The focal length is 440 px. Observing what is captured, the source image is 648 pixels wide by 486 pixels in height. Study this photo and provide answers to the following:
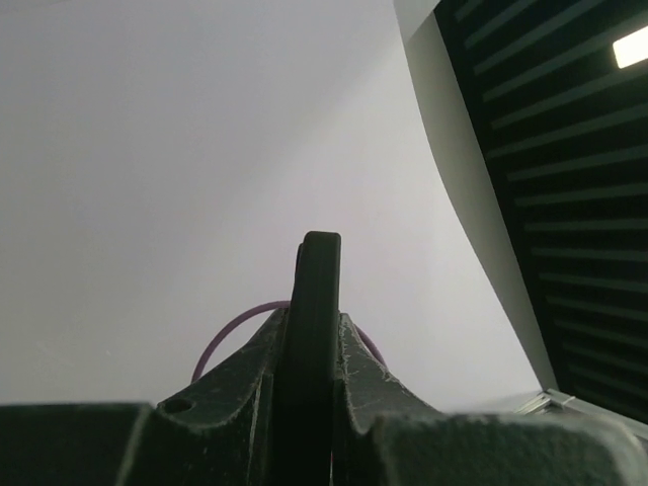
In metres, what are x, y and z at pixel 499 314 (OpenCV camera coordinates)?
(0.377, 0.153, 0.922)

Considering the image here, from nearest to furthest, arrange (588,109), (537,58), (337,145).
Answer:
(337,145)
(588,109)
(537,58)

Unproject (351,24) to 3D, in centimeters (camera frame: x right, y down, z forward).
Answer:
(5.6, -43.9, 87.4)

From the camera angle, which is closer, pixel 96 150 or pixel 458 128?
pixel 96 150

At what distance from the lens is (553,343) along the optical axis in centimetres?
258.2

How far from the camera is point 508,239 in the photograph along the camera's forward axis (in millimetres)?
2537

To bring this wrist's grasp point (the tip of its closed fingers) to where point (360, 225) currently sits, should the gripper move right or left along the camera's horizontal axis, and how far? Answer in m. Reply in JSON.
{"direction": "right", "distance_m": 0.078}

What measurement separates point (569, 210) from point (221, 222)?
193.7 cm

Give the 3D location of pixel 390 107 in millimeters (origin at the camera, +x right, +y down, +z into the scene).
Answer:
(136, -277, 891)

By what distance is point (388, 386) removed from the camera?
84 millimetres

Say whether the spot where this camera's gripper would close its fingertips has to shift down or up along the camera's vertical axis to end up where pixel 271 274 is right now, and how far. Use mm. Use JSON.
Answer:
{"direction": "down", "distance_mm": 33}

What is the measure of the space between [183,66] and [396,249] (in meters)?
0.523

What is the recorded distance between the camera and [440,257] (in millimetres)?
903

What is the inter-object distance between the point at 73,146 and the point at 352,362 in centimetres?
78.3

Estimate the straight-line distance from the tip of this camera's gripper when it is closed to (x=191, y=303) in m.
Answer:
0.661

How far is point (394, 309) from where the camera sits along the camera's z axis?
2.832ft

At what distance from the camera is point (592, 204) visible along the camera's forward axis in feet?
6.520

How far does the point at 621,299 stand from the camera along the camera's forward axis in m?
2.046

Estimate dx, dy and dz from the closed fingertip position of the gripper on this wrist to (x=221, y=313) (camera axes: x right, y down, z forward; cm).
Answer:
(-17.8, 9.9, 62.8)

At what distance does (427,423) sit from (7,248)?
2.745ft

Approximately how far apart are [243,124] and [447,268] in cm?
49.8

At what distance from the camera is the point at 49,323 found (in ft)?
2.319

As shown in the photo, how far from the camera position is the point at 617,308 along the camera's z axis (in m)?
2.091

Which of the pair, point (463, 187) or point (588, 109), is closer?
point (588, 109)

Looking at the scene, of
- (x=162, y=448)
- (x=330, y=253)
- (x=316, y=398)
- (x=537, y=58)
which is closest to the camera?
(x=162, y=448)

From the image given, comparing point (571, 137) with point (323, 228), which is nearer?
point (323, 228)

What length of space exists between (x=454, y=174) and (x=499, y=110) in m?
0.404
